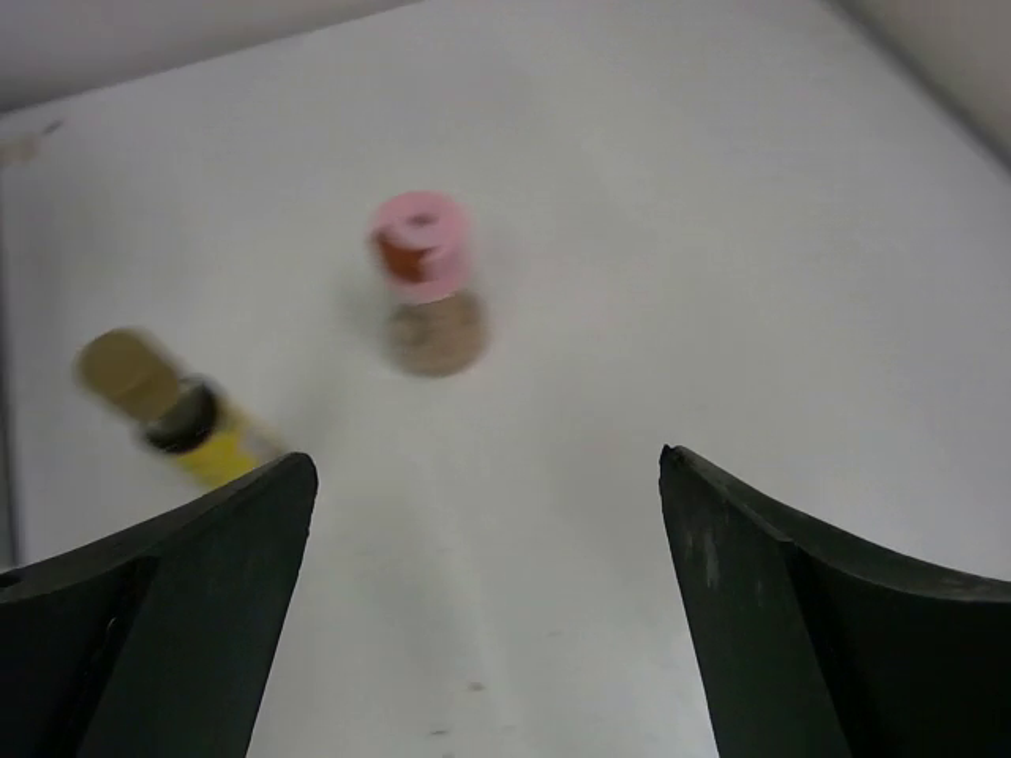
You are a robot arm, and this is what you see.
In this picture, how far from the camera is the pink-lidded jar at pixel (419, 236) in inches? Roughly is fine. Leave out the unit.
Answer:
12
